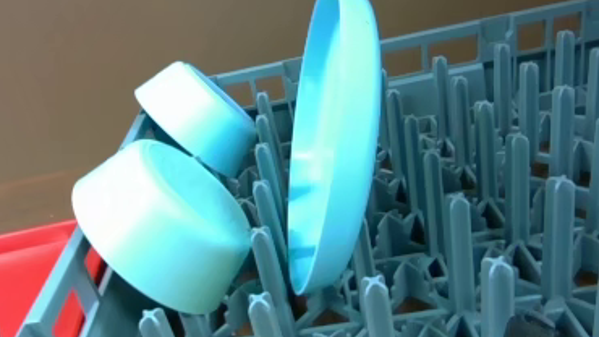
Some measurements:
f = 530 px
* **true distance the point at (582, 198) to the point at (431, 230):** 4.5 inches
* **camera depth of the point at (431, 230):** 14.4 inches
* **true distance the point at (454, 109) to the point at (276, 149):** 6.5 inches
